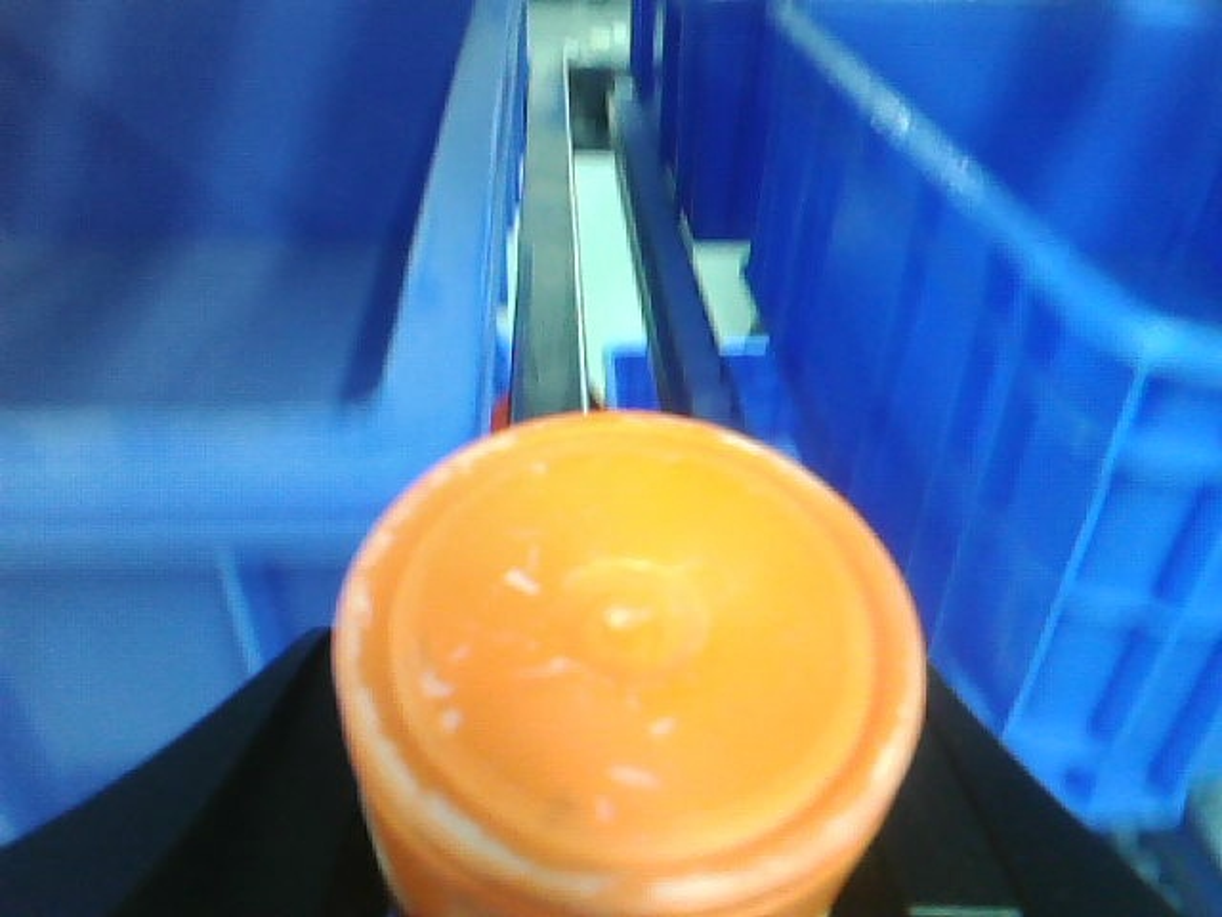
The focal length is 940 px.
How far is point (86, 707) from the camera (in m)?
0.182
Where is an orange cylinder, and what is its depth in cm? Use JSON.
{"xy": [631, 660], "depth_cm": 7.6}
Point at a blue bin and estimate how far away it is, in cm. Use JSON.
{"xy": [260, 195], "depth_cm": 56.8}
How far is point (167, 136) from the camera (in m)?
0.537
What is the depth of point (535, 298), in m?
0.497
